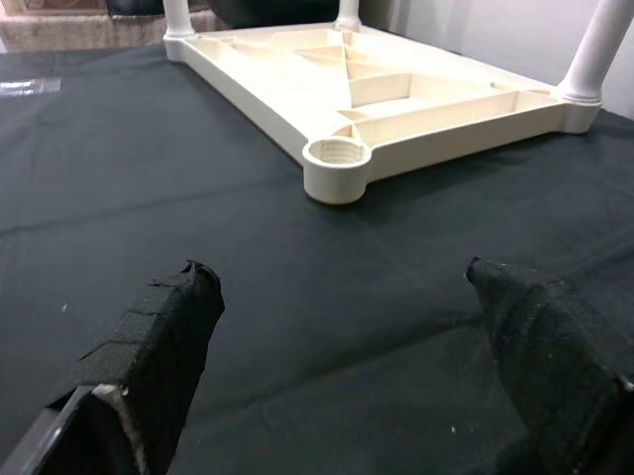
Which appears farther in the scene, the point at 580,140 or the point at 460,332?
the point at 580,140

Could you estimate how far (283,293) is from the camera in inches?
9.54

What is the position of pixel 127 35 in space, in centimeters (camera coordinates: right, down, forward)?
(-49.3, -52.0, 101.7)

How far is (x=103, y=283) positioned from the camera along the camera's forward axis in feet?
0.811

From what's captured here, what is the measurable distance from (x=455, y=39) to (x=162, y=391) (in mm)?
884

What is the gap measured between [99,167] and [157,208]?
0.097 metres

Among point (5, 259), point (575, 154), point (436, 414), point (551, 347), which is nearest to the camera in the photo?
point (551, 347)

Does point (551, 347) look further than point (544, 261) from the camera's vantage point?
No

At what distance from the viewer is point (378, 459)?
168mm

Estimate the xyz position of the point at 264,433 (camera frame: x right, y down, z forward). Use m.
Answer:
(-0.024, 0.086, 0.176)

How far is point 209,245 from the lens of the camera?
0.278 metres

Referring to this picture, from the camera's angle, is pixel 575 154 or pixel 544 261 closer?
pixel 544 261

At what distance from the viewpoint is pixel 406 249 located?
27.6 cm

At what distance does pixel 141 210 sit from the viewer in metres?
0.310

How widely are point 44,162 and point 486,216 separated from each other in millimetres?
391

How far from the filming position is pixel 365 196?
33.0cm

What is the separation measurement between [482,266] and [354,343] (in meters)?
0.125

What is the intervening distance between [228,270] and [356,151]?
0.145m

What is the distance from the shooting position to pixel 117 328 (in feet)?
0.230

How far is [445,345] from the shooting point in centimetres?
21.3

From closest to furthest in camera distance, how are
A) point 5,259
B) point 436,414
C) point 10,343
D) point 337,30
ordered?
point 436,414, point 10,343, point 5,259, point 337,30

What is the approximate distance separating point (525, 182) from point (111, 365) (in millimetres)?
370

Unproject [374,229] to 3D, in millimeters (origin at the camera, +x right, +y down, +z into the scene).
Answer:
(40, -7, 295)
